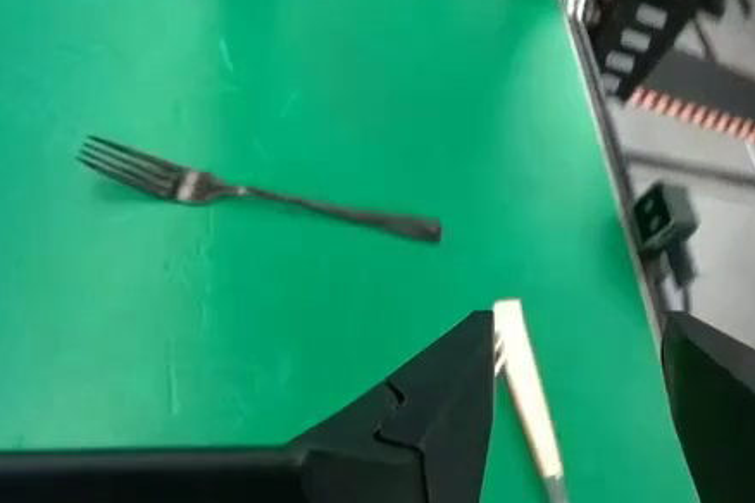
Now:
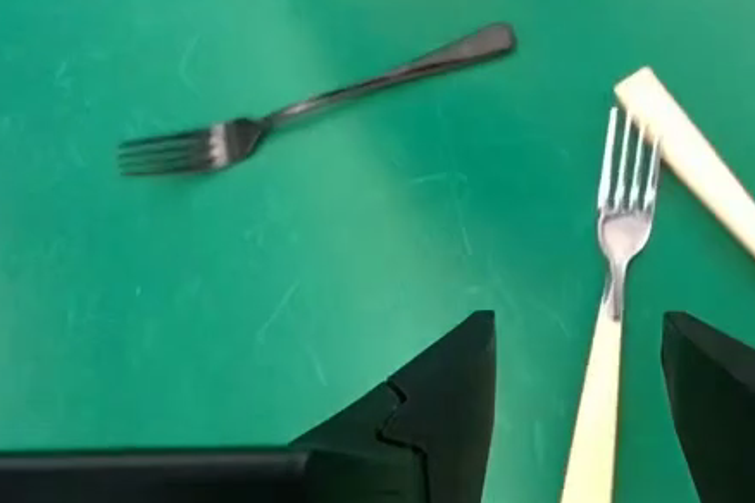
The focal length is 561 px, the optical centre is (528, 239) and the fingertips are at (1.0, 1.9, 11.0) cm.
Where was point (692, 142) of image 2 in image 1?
[527, 367]
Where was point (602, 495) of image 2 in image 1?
out of view
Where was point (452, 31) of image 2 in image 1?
[402, 204]
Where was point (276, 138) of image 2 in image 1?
[232, 205]
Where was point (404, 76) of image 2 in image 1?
[358, 218]
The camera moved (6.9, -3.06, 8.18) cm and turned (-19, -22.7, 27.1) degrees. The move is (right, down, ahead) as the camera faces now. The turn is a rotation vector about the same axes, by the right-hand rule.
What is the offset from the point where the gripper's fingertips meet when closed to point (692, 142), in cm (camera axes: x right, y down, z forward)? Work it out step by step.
Same point in image 1: (527, 367)
Lens distortion: small
Corrected for the turn = (527, 367) rotated by (19, 22.7, -27.1) degrees = (772, 116)
Shift in x = 772 - 692 = 80 px
Pixels from centre = 772 - 528 = 244 px
Depth = (focal length · move right - pixels from centre · move ahead) / shift = (561 · 6.9 - 244 · 8.18) / 80 = (3870.9 - 1995.92) / 80 = 1874.98 / 80 = 23.4 cm
Right of the camera = (x - centre x) · depth / focal length = (692 - 528) · 23.4 / 561 = 6.8 cm
Down from the camera = (y - centre y) · depth / focal length = (142 - 239) · 23.4 / 561 = -4.0 cm
From the fingertips = (right, down, depth) - fingertips = (6.8, -4.0, 23.4) - (1.0, 1.9, 11.0) = (5.8, -5.9, 12.4) cm
Between the fingers? no
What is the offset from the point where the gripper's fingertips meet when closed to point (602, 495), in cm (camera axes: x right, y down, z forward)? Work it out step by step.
Same point in image 1: out of view, so can't triangulate
Estimated depth ≈ 20.1 cm
Right of the camera = (x - centre x) · depth / focal length = (602 - 528) · 20.1 / 561 = 2.7 cm
Down from the camera = (y - centre y) · depth / focal length = (495 - 239) · 20.1 / 561 = 9.2 cm
From the fingertips = (right, down, depth) - fingertips = (2.7, 9.2, 20.1) - (1.0, 1.9, 11.0) = (1.7, 7.3, 9.1) cm
Between the fingers? no
